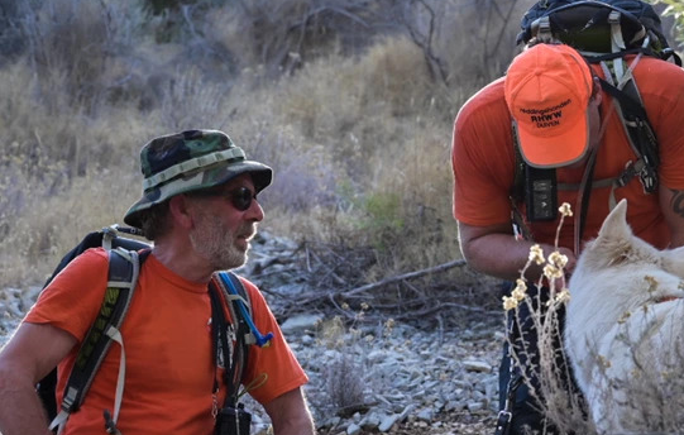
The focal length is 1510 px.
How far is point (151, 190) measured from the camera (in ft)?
16.9

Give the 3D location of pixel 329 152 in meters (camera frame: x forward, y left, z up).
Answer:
(14.26, 0.12, 0.62)

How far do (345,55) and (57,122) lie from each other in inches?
184

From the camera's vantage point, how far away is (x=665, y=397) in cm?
417

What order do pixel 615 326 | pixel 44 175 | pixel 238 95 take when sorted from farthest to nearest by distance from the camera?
1. pixel 238 95
2. pixel 44 175
3. pixel 615 326

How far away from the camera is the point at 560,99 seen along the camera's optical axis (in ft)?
16.5

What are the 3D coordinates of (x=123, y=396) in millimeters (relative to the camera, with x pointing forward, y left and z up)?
(5078, 732, -598)

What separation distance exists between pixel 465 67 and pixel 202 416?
11.9 metres

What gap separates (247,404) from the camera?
27.1ft

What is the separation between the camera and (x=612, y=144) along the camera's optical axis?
541 centimetres

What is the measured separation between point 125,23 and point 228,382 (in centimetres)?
1318

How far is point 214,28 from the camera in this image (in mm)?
19226

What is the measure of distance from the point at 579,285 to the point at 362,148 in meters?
9.31

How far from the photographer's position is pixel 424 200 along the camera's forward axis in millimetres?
11023

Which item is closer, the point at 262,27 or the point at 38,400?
the point at 38,400

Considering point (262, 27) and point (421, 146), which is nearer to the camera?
point (421, 146)

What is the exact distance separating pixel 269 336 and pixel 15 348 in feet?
3.10

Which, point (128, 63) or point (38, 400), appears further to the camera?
point (128, 63)

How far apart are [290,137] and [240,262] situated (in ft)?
30.1

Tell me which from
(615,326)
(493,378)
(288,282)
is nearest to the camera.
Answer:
(615,326)

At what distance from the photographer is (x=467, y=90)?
16.0 m

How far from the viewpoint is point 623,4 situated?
218 inches

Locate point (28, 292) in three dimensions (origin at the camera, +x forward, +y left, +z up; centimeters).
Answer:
(1047, 217, -52)
